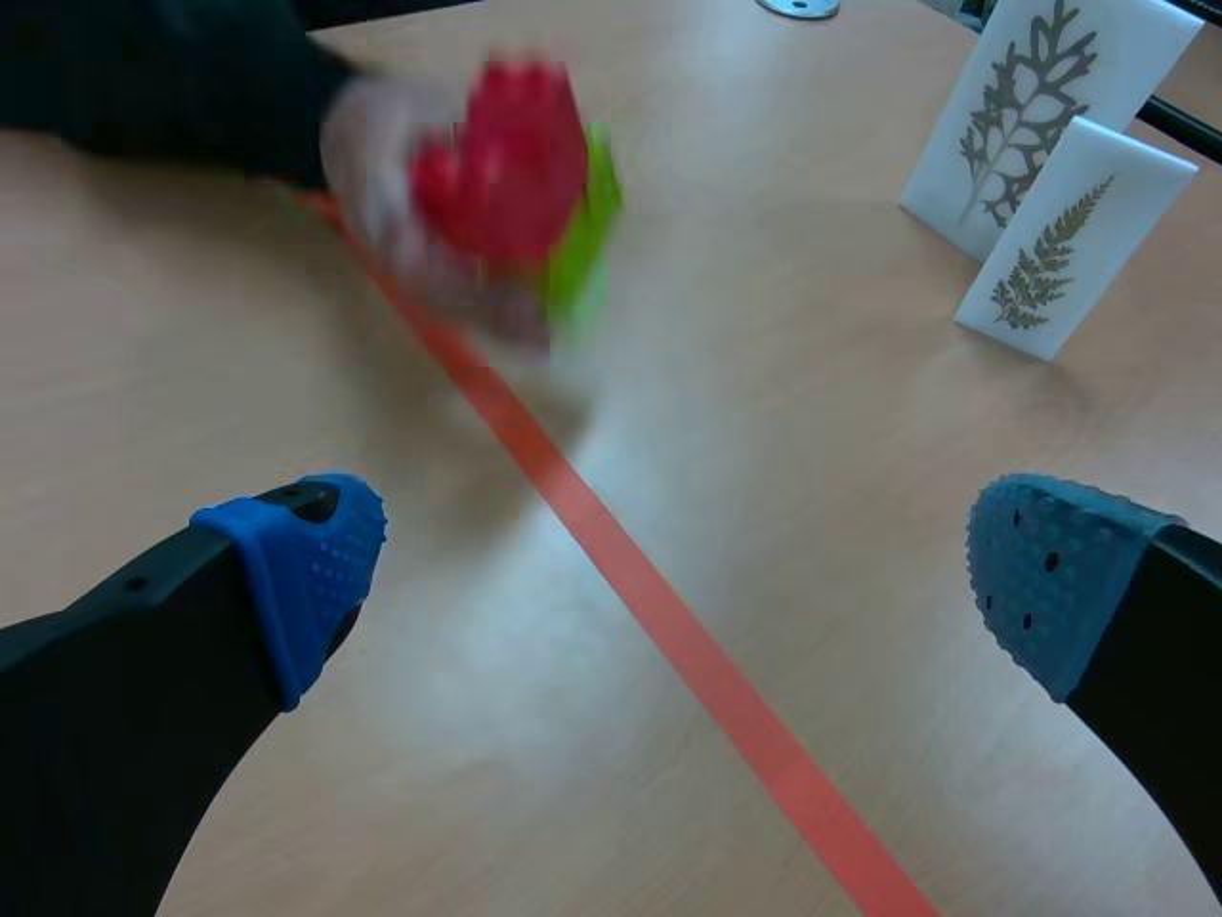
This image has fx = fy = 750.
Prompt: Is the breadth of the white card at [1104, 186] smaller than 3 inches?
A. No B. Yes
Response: B

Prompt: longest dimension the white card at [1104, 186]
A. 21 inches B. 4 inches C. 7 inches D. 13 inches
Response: B

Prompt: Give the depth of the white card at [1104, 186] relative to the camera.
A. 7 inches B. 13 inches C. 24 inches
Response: B

